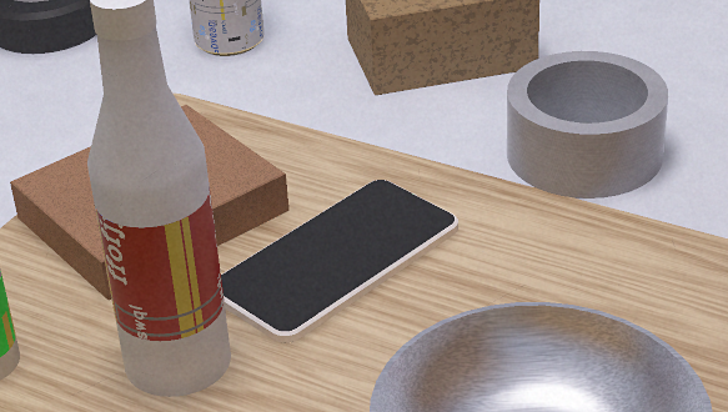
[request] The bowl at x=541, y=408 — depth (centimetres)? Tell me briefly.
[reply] Approximately 81.0 cm.
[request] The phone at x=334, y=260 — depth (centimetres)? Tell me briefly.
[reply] Approximately 91.6 cm.
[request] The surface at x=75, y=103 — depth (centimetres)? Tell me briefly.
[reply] Approximately 109.3 cm.
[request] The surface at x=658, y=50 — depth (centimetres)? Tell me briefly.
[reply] Approximately 111.3 cm.
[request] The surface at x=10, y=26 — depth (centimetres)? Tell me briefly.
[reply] Approximately 113.9 cm.
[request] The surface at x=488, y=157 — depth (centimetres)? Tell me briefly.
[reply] Approximately 101.2 cm.
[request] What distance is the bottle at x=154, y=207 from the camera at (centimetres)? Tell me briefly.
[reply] Roughly 76.4 cm from the viewpoint.
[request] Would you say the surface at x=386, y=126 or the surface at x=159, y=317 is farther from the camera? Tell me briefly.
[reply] The farther one is the surface at x=386, y=126.
